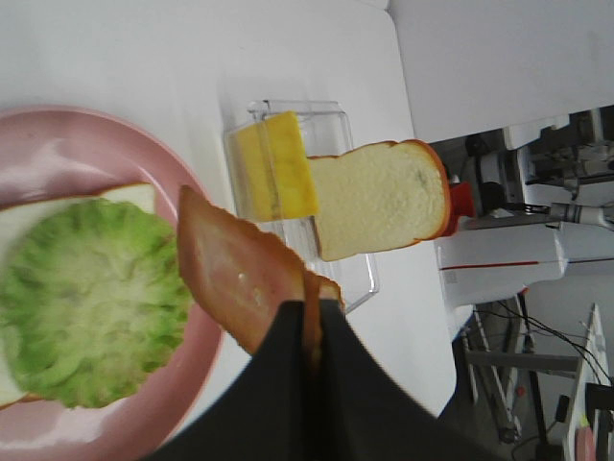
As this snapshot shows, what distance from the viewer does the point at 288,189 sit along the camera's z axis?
362 millimetres

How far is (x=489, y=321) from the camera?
342.7 centimetres

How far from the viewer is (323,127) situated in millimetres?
471

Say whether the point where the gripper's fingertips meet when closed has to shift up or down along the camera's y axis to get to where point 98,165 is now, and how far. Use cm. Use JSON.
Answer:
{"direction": "up", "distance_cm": 5.9}

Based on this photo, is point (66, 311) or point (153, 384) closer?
point (66, 311)

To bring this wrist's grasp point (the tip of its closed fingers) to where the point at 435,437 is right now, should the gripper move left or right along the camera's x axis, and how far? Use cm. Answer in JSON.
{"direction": "right", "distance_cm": 1.7}

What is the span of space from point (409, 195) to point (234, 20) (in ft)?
0.733

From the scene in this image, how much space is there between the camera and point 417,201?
1.407ft

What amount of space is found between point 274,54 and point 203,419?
0.443 meters

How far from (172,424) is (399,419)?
0.867 feet

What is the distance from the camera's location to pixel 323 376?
8.7 centimetres

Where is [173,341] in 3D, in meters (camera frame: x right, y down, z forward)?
(-0.084, 0.084, 0.302)

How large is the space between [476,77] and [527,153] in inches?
68.36

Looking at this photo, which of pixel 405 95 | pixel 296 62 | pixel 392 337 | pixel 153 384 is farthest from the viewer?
pixel 405 95

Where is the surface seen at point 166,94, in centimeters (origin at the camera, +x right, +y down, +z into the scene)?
(-10.5, -8.6, 35.9)

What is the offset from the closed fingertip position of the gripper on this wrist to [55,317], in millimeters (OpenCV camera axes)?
(-128, 24, 125)

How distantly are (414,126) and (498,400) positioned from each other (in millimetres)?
3182

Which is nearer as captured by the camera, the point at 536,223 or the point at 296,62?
the point at 296,62

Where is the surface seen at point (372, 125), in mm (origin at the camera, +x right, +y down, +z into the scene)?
(89, -111, 624)

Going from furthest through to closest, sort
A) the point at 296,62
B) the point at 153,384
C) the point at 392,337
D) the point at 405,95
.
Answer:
the point at 405,95 → the point at 392,337 → the point at 296,62 → the point at 153,384

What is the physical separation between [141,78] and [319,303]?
0.283 meters

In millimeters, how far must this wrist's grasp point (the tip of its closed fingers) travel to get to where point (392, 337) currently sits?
513

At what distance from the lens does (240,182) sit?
40.1 centimetres

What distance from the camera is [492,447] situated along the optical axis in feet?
10.576

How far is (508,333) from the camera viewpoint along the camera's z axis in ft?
11.661

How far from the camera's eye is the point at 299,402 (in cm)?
7.9
